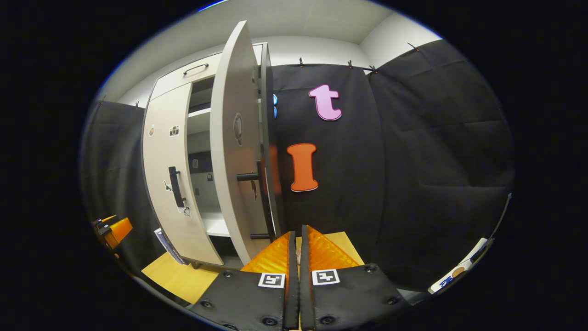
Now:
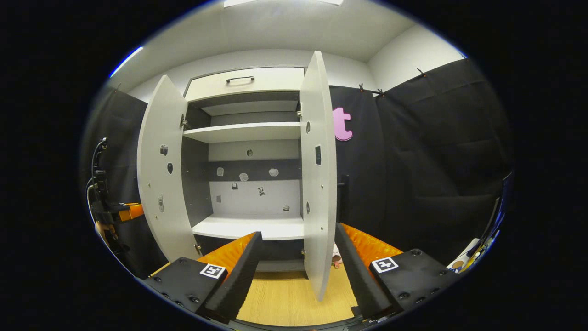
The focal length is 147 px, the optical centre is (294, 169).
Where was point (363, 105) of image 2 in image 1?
[353, 82]
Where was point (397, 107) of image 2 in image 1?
[393, 83]
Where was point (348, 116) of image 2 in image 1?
[335, 94]
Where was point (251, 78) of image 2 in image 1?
[205, 65]
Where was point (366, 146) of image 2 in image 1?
[359, 126]
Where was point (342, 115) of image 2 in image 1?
[328, 93]
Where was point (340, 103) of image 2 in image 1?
[325, 80]
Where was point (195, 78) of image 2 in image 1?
[161, 76]
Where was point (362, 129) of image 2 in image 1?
[353, 107]
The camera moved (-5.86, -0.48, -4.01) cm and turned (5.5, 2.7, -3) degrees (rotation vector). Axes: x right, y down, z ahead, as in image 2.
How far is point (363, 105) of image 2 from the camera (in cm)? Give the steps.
Same point in image 1: (353, 82)
Lens distortion: too large to triangulate
Depth by eye ~ 40.7 cm
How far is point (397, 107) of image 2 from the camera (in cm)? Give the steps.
Same point in image 1: (393, 83)
Lens distortion: too large to triangulate
Depth by eye ~ 34.2 cm
